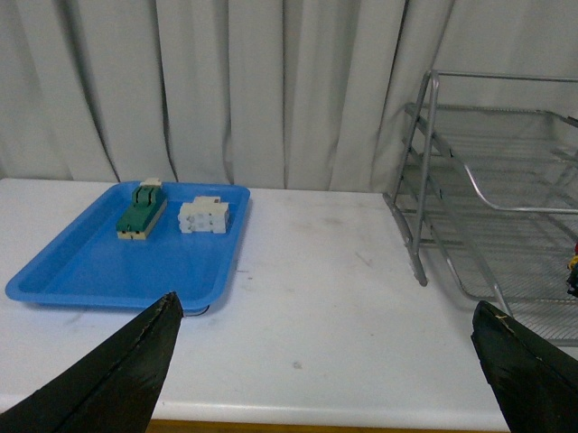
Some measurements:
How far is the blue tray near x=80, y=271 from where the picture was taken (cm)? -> 50.9 centimetres
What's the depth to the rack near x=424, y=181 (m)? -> 0.490 metres
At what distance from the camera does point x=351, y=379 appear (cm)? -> 37.4 centimetres
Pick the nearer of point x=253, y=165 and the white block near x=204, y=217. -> the white block near x=204, y=217
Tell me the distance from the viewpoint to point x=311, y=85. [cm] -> 60.9 centimetres
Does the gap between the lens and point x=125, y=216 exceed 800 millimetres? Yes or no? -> no
